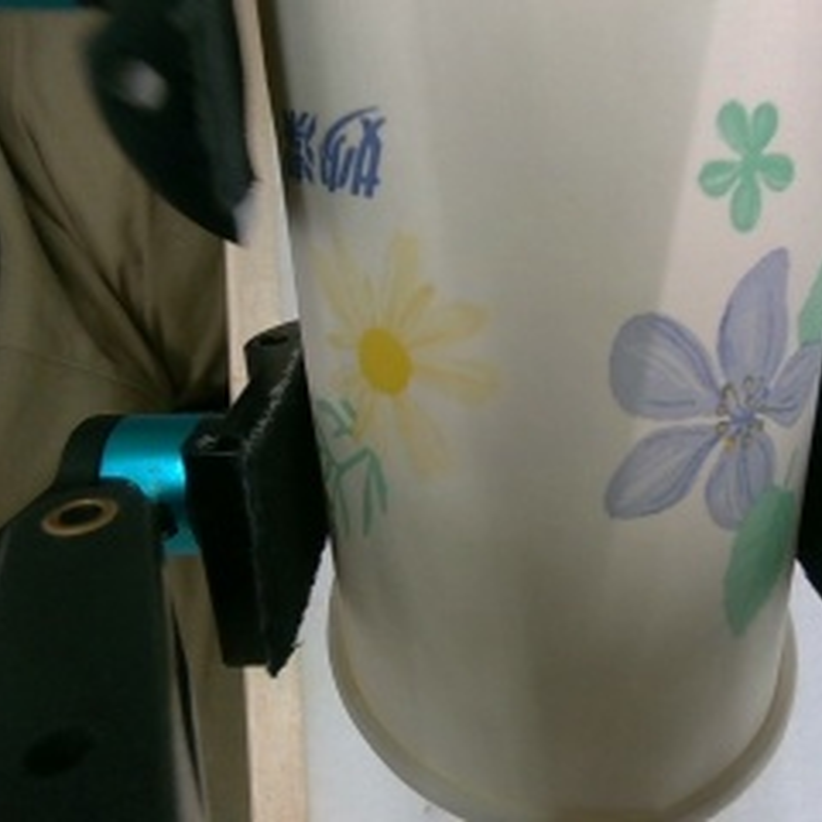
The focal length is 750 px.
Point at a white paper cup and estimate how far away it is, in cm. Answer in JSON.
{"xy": [563, 159], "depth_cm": 6.3}
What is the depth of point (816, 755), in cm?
18.9
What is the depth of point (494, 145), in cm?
6.3
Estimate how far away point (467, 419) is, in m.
0.073
